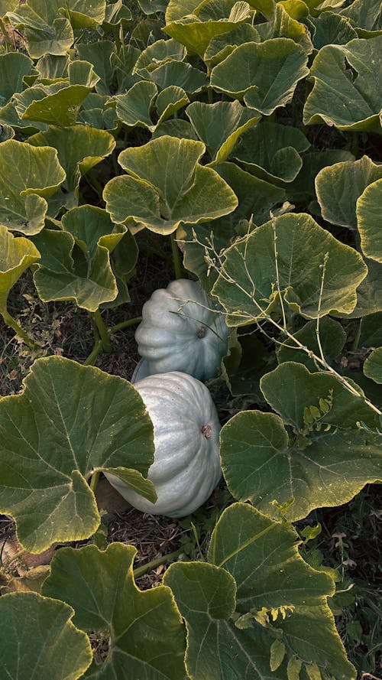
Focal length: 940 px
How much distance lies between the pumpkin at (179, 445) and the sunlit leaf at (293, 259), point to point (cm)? The distance is about 43 cm.
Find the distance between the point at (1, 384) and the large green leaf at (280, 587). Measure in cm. Roughly 88 cm in a straight line.
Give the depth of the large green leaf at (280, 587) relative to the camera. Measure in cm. Looks like 163 cm.
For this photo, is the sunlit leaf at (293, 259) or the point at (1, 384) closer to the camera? It's the sunlit leaf at (293, 259).
